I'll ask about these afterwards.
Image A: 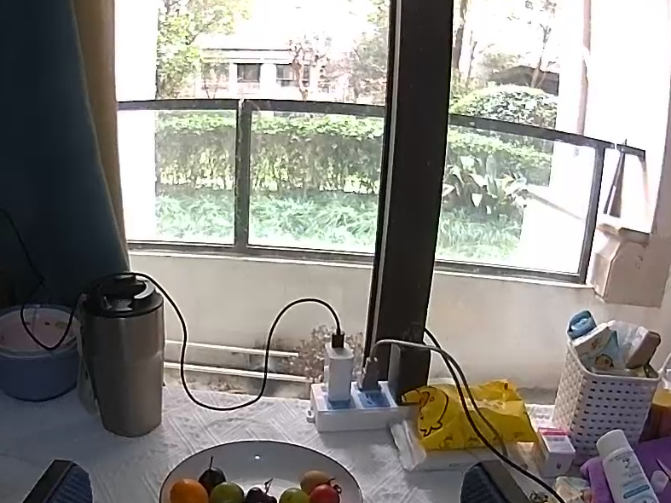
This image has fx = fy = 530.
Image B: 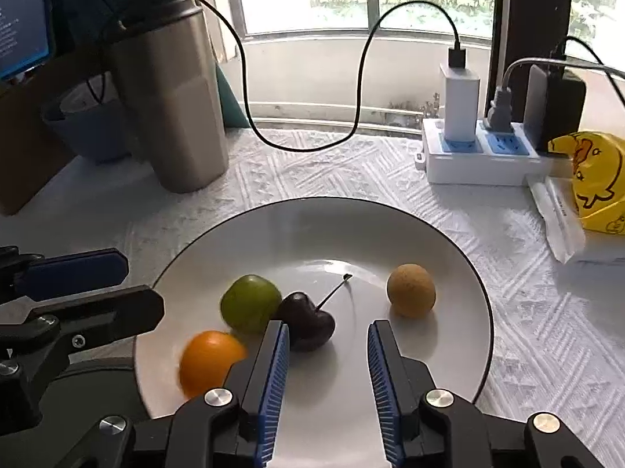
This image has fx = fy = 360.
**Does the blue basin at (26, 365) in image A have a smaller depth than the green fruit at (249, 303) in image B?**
No

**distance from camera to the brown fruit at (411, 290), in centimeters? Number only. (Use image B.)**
17.6

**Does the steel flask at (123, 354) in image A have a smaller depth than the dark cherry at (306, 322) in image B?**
No

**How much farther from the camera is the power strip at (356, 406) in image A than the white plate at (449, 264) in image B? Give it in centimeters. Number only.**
41.3

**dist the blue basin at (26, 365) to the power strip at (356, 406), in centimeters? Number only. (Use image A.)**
38.9

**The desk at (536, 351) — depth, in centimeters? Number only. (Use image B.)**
16.3

